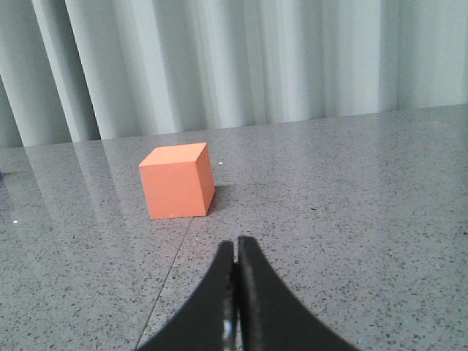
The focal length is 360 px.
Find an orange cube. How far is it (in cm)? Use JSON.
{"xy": [176, 173], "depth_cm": 36.1}
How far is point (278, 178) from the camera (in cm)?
44.1
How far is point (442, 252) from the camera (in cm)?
27.2
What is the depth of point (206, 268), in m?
0.291
